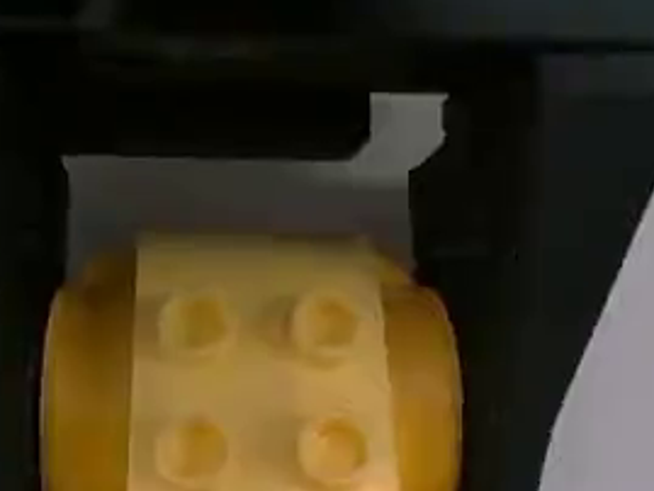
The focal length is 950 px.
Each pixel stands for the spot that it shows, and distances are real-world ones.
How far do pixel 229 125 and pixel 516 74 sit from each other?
0.053 meters

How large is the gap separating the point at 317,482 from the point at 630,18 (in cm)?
6.2

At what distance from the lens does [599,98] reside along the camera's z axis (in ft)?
0.339

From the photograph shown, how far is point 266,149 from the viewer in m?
0.150

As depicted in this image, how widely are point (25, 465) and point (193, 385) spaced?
0.079ft

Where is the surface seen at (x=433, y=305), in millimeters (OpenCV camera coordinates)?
(14, 8, 126)

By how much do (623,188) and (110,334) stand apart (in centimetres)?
6.2

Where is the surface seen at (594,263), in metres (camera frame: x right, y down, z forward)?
(0.031, 0.002, 0.111)

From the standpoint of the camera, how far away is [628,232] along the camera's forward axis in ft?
0.360

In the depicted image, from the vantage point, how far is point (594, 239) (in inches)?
4.30

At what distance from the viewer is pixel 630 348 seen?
0.173m

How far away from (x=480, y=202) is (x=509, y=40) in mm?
23

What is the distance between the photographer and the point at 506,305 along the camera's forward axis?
112mm

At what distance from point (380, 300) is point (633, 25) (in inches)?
1.73

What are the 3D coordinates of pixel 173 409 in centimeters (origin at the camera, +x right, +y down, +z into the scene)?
(-1.7, 1.8, 10.5)

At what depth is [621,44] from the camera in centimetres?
10.5

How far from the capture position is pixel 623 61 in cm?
10.5

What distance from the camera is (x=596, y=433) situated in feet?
0.535
